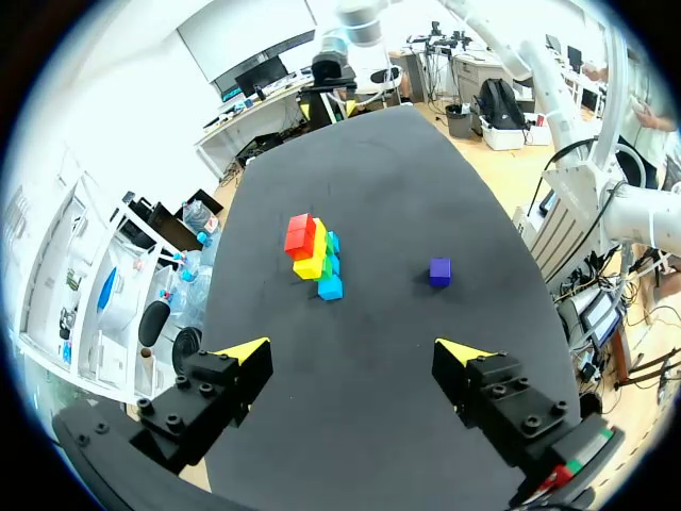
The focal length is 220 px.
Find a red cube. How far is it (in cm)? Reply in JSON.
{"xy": [299, 245], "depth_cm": 29.0}
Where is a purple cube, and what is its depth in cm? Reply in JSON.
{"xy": [441, 266], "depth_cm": 30.8}
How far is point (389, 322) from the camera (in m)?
0.320
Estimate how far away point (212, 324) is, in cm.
42.1
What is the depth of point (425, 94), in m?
2.094
